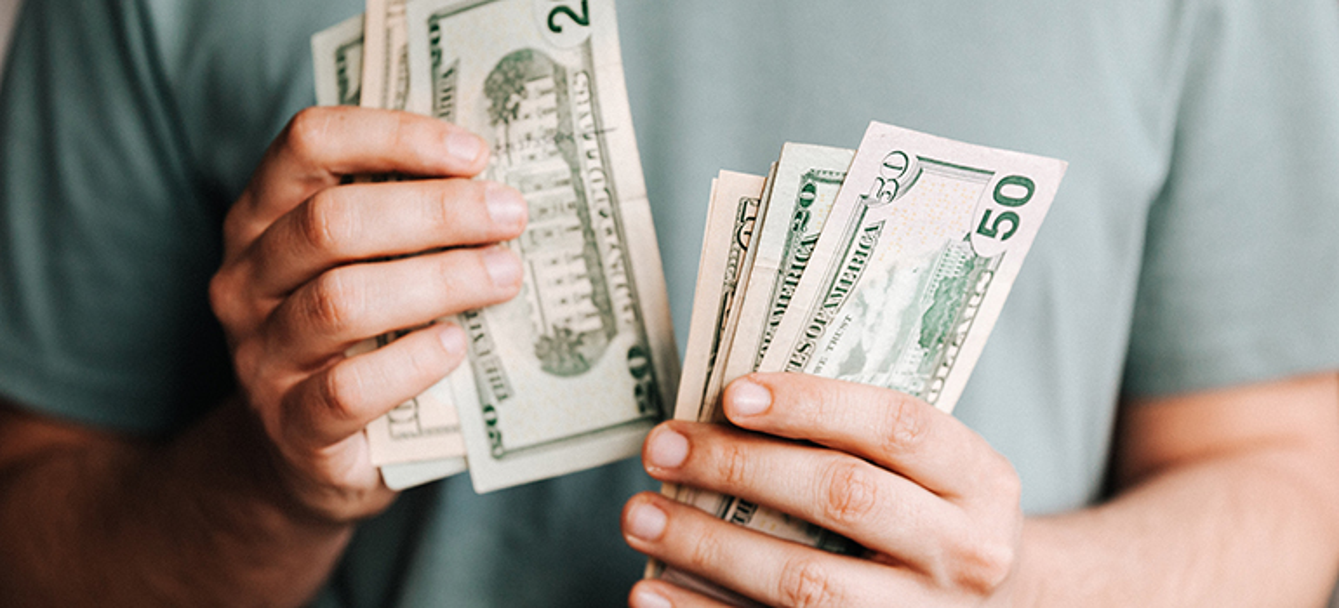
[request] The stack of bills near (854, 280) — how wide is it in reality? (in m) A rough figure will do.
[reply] 0.09 m
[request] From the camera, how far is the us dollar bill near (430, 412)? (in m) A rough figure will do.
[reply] 0.28 m
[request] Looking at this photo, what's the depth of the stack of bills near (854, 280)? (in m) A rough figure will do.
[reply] 0.24 m
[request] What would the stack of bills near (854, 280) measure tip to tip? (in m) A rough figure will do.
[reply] 0.16 m
